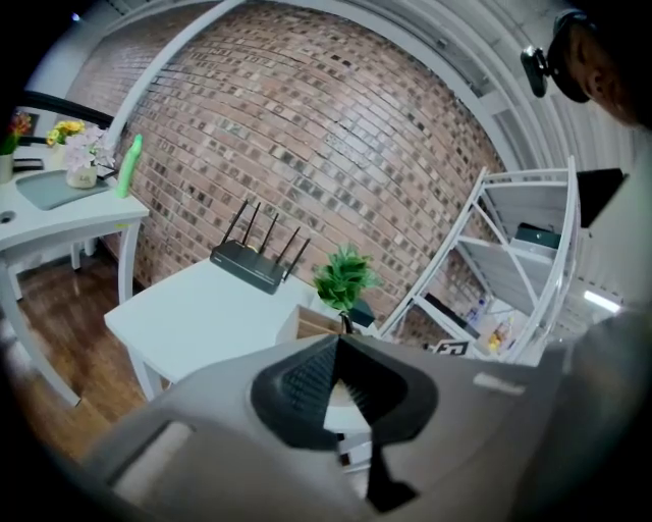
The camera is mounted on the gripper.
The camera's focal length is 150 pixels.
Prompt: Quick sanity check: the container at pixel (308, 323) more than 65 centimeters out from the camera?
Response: no

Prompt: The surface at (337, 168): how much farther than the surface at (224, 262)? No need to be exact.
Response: 20 centimeters

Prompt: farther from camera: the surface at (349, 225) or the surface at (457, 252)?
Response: the surface at (457, 252)

